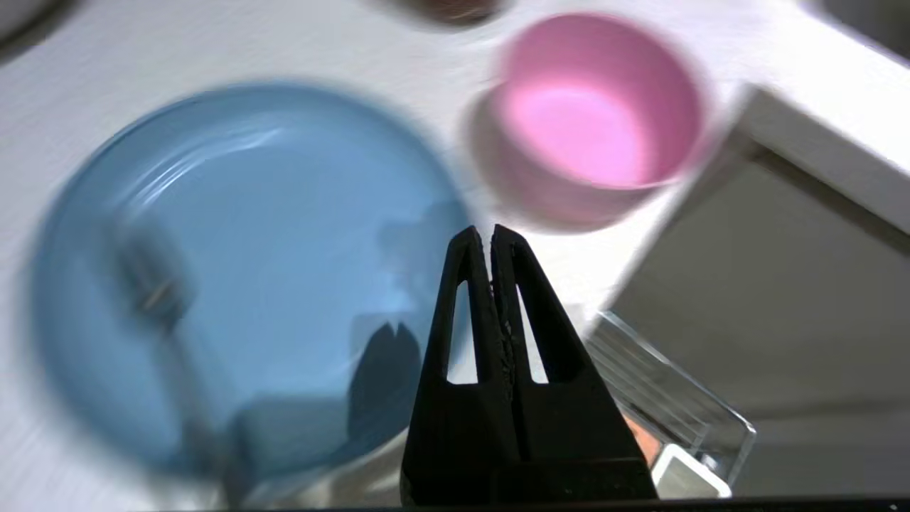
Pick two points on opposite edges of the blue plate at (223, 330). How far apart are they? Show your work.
True span ≈ 20.0 cm
Endpoints: (181, 473), (297, 85)
Span in pixels = sqrt((297 - 181)^2 + (473 - 85)^2) = 405 px
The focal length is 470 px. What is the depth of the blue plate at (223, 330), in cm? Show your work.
Depth = focal length * true span / span in pixels = 470 * 20.0 / 405 = 23.2 cm
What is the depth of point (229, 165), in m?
0.25
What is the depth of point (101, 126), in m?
0.26
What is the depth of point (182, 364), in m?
0.21
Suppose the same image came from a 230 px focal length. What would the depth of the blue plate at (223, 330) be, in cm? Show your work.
Depth = focal length * true span / span in pixels = 230 * 20.0 / 405 = 11.4 cm
